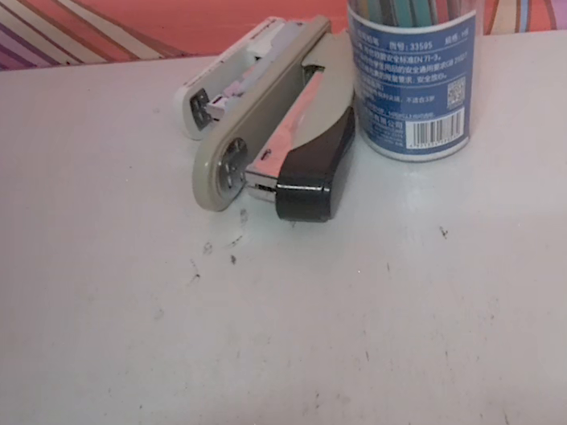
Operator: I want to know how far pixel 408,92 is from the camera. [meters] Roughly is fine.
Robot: Approximately 0.25 meters.
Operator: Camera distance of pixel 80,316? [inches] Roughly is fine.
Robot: The camera is 10 inches from pixel 80,316.
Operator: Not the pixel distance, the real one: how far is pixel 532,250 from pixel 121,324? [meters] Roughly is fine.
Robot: That's roughly 0.18 meters.
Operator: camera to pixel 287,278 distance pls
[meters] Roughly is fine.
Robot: It's 0.24 meters away.
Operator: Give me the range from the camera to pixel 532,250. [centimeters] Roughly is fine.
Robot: The depth is 23 centimeters.
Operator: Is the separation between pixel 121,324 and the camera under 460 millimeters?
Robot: Yes
